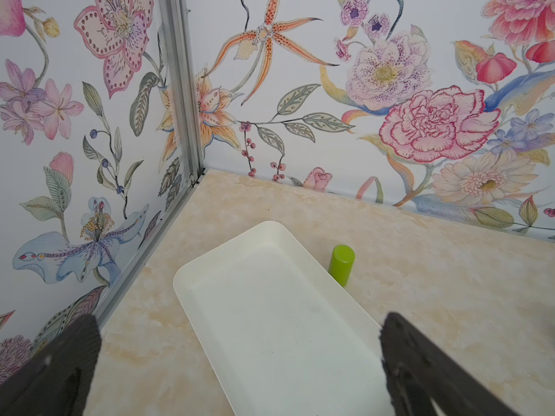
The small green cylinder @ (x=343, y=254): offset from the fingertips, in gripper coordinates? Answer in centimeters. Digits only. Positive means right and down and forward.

(+14.2, +19.3, +24.2)

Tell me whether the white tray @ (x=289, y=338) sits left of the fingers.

No.

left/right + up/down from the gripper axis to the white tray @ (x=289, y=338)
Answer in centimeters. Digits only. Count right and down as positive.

(+6.2, +26.2)

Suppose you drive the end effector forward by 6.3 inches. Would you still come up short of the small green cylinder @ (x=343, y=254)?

Yes.

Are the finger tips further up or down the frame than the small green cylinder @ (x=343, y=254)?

Down.

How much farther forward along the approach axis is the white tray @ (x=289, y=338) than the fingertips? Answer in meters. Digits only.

0.174

